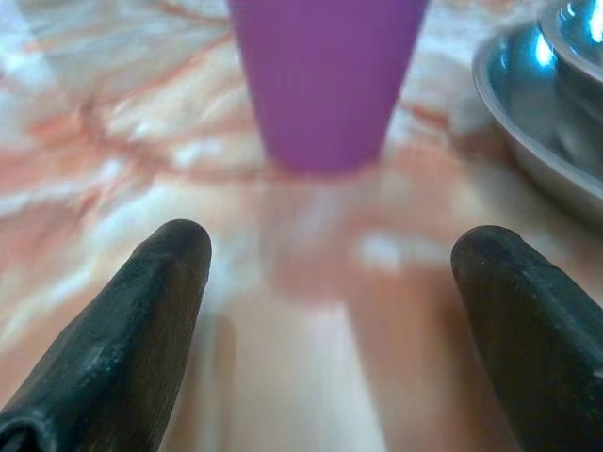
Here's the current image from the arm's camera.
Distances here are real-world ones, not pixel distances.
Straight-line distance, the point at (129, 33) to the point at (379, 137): twenty-four centimetres.
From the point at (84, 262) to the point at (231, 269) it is five centimetres.
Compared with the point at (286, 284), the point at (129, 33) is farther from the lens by seventeen centimetres.
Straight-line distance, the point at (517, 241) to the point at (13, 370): thirteen centimetres.
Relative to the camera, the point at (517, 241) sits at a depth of eight centimetres.
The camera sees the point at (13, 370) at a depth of ten centimetres.
